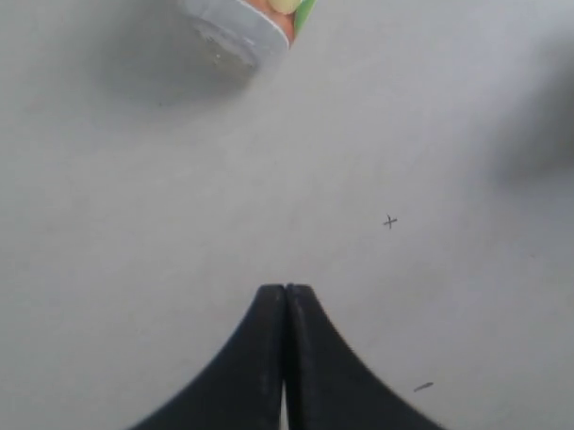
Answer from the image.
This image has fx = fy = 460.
depth reading for the surface at (277, 266):
286 millimeters.
distance to the surface at (524, 62) minus distance to the bottle near (249, 13):
99 millimeters.
the surface at (295, 190) range from camera:
289 millimeters.
the surface at (545, 370) or the surface at (171, 89) in front:
The surface at (171, 89).
camera range to the surface at (268, 159):
286 millimeters.
depth to the surface at (400, 6):
305 millimeters.
distance from the surface at (545, 370) to the bottle near (249, 13):
294 millimeters.
straight-line distance the surface at (524, 62) to the surface at (400, 6):
97 millimeters.
